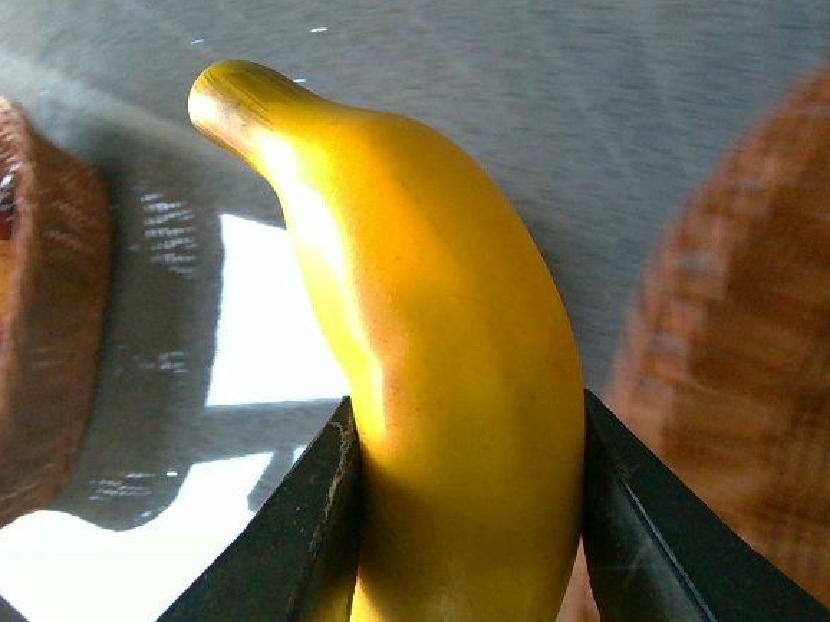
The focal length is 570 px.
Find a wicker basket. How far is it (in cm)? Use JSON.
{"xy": [40, 391], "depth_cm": 35.8}
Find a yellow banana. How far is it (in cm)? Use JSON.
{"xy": [437, 299], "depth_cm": 8.0}
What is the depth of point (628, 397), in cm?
15.9
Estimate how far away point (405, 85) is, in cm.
29.6
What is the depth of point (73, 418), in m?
0.39
